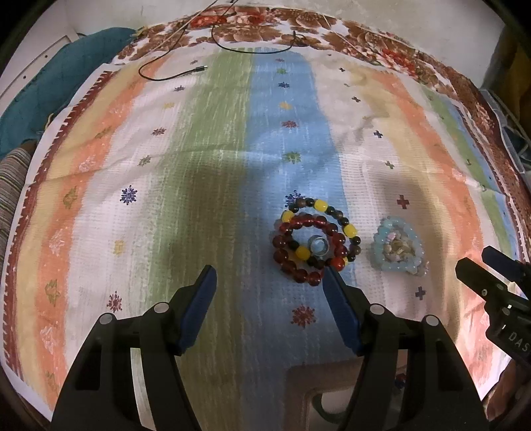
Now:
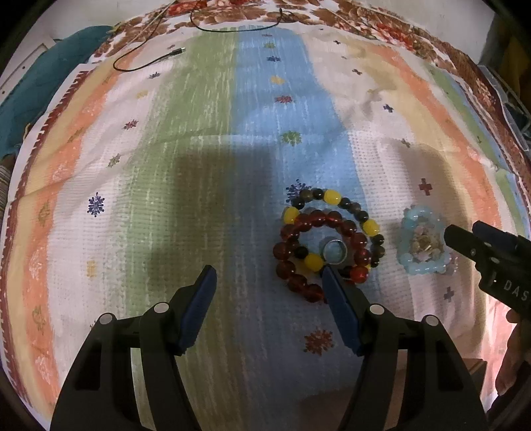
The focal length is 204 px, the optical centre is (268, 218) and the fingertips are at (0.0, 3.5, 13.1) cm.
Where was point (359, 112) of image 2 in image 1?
[351, 138]
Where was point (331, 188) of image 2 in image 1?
[320, 198]
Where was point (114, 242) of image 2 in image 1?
[145, 226]
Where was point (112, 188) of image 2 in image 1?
[144, 183]
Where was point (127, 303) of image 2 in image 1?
[151, 275]
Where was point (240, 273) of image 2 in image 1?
[246, 256]
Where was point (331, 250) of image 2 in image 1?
[317, 245]
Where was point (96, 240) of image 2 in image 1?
[127, 223]
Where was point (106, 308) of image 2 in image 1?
[131, 279]
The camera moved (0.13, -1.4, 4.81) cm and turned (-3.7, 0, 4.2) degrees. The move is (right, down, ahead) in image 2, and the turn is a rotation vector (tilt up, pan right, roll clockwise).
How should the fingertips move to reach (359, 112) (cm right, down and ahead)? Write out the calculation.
Same point in image 1: (351, 138)
Lens distortion: too large to triangulate
Depth by eye ≈ 19.9 cm
Right of the camera ≈ 10.6 cm
Down from the camera ≈ -12.5 cm
Offset = (right, down, depth) - fingertips = (10.6, -12.5, 19.9) - (0.0, 3.5, 13.1) = (10.6, -16.0, 6.8) cm
Would the fingertips close on that exact spot? no
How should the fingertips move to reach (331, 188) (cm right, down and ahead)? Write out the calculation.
Same point in image 1: (320, 198)
Lens distortion: small
Corrected for the turn = (320, 198) rotated by (3.7, 0, -4.2) degrees = (318, 181)
Parallax in x = 318 - 331 = -13 px
Pixels from centre = 318 - 268 = 50 px
Depth = (focal length · move right - pixels from centre · move ahead) / parallax = (204 · 0.13 - 50 · 4.81) / (-13) = (26.52 - 240.5) / (-13) = -213.98 / (-13) = 16.5 cm
Right of the camera ≈ 5.3 cm
Down from the camera ≈ -2.6 cm
Offset = (right, down, depth) - fingertips = (5.3, -2.6, 16.5) - (0.0, 3.5, 13.1) = (5.3, -6.1, 3.4) cm
Would the fingertips close on that exact spot? no
